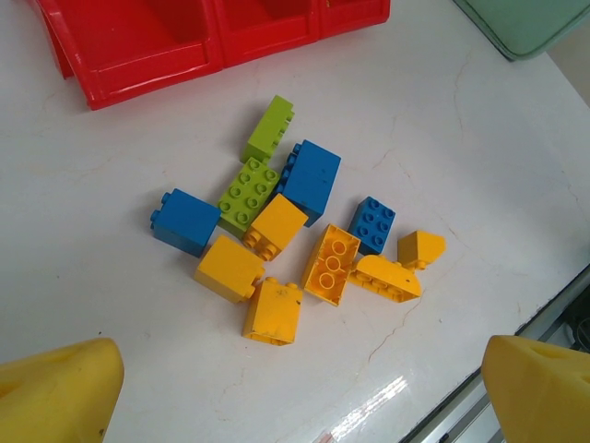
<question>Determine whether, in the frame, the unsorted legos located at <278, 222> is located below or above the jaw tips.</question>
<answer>The unsorted legos located at <278, 222> appears above the jaw tips in the frame.</answer>
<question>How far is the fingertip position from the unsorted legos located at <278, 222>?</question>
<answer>The unsorted legos located at <278, 222> is 19.4 cm away.</answer>
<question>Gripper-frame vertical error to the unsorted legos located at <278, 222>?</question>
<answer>The up/down offset of the unsorted legos located at <278, 222> from the tool axis, in gripper coordinates, is 5.2 cm down.</answer>
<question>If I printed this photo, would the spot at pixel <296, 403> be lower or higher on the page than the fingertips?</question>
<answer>In the photo, the spot at pixel <296, 403> appears lower than the fingertips.</answer>
